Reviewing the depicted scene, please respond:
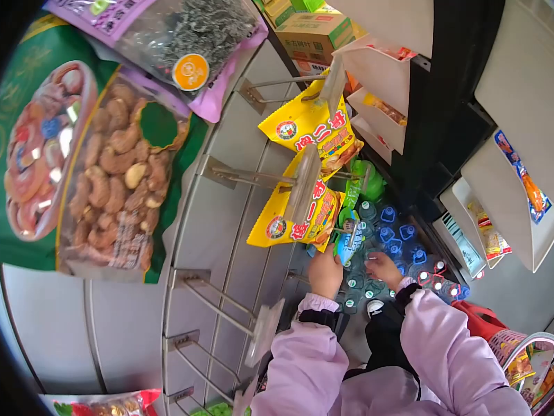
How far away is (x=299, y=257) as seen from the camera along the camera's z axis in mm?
526

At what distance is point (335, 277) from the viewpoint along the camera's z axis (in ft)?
1.200

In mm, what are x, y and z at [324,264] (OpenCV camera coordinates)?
(86, 107, 381)

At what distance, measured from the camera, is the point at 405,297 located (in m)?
0.342

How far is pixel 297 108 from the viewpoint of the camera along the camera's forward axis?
0.781 ft

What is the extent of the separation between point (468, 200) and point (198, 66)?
0.692 metres

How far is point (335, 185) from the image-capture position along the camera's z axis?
1.959 ft

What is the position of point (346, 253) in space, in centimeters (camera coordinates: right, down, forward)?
(17.4, 11.8, 51.5)

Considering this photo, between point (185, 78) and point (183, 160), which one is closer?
point (185, 78)

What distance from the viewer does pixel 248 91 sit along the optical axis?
0.808ft

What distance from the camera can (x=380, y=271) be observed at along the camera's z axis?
427mm

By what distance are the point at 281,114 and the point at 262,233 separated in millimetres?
142

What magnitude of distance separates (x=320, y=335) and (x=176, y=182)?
10.82 inches

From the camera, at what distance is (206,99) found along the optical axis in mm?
181

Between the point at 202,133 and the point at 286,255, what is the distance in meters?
0.328

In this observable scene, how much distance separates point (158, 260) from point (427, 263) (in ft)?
3.584

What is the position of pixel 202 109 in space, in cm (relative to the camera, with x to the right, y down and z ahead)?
(-7.3, -9.2, 17.9)

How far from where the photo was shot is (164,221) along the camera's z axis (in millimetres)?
178

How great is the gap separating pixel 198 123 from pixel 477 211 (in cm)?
66.5
